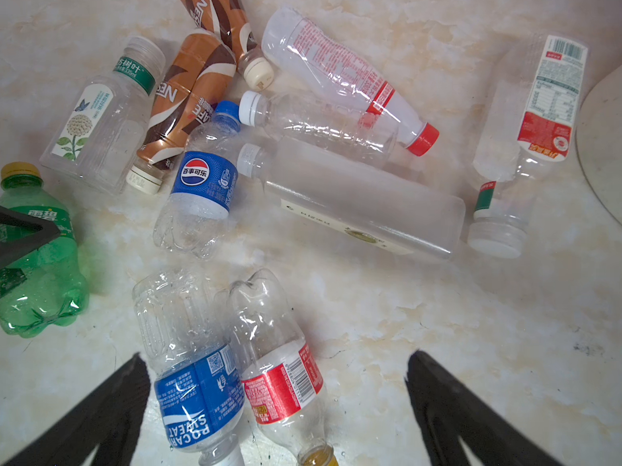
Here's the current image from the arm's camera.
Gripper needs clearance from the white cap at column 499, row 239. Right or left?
left
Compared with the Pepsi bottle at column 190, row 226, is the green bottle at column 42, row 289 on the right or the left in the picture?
left
